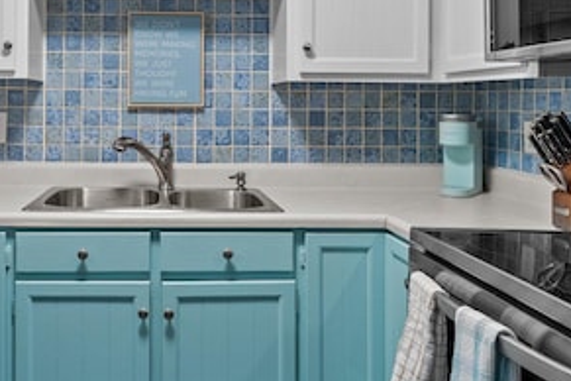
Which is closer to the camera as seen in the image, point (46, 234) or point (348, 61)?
point (46, 234)

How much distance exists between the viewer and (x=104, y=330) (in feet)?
6.99

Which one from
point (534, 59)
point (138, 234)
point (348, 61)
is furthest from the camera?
point (348, 61)

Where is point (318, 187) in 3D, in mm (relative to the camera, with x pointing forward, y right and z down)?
(2811, 120, -17)

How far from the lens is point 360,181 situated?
9.32 feet

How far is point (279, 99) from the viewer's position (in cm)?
279

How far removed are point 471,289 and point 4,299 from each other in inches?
50.6

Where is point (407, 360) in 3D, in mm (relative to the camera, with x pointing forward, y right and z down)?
(1792, 272, 387)

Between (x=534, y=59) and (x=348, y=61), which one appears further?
(x=348, y=61)

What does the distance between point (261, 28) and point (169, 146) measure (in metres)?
0.59

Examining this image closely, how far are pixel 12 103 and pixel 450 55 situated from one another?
5.21ft

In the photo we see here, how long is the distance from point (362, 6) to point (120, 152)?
3.38 ft

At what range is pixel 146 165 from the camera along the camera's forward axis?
2.69 meters

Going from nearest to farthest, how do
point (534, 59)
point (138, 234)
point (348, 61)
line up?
point (534, 59), point (138, 234), point (348, 61)

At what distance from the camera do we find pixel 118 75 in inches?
105

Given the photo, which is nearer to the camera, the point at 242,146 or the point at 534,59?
the point at 534,59

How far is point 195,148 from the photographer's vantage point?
274 cm

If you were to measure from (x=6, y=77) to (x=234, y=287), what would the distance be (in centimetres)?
106

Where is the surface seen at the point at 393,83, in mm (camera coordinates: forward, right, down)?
(2830, 409, -419)

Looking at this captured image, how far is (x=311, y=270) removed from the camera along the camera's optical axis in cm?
221

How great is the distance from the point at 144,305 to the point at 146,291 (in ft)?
0.13

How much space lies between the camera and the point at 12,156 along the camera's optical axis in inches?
103

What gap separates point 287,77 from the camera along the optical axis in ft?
8.35
